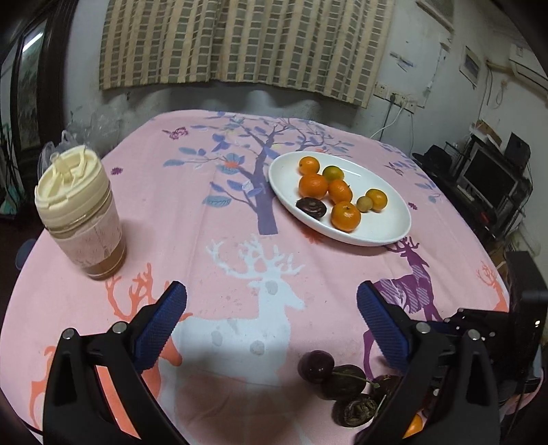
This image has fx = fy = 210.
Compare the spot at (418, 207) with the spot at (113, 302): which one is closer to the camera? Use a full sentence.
Of the spot at (418, 207) and the spot at (113, 302), the shallower in depth is the spot at (113, 302).

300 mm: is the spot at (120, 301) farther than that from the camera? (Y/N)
N.

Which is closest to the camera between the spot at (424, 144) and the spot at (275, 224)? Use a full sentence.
Of the two, the spot at (424, 144) and the spot at (275, 224), the one nearest the camera is the spot at (275, 224).

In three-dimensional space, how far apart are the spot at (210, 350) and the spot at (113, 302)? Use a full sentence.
As the crow flies, the spot at (210, 350) to the spot at (113, 302) is 109 mm.

